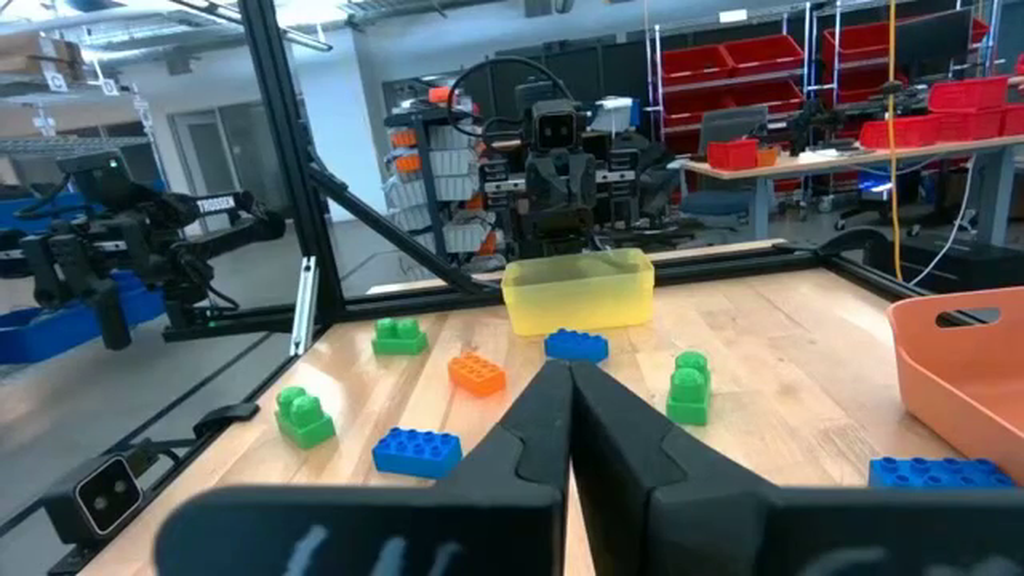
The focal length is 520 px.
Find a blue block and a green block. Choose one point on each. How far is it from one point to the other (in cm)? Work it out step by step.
Blue block: at (413, 453), depth: about 39.5 cm
Green block: at (400, 341), depth: about 62.8 cm
Gap in the image plane: about 8.7 cm
Depth gap = 62.8 - 39.5 = 23.3 cm
Distance = sqrt(gap in the image plane^2 + depth gap^2) = sqrt(8.7^2 + 23.3^2) = 24.9 cm
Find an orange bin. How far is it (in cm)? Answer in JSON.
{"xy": [957, 360], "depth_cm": 39.6}
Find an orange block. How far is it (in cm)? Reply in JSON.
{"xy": [474, 373], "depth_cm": 50.8}
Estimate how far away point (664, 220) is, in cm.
347.0
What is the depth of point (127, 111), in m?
3.866
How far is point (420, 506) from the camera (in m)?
0.035
